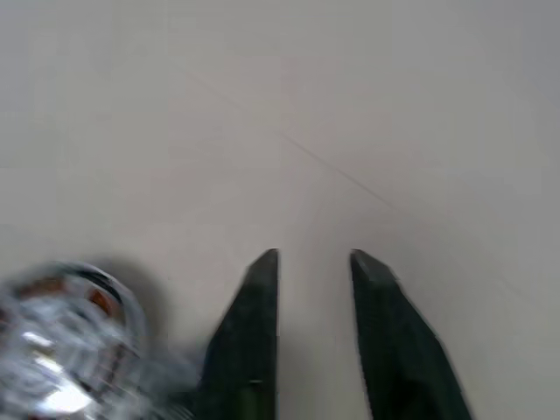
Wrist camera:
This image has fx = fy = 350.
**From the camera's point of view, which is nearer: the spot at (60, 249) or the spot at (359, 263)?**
the spot at (359, 263)

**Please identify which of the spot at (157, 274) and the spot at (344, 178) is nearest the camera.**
the spot at (157, 274)

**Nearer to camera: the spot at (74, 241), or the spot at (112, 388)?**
the spot at (112, 388)

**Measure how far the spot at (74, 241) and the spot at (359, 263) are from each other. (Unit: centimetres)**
about 17.1 cm

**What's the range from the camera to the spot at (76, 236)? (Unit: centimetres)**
about 19.5 cm

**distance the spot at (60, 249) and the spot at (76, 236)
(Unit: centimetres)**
about 1.0 cm

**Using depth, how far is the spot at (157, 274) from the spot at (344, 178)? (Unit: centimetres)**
about 12.9 cm

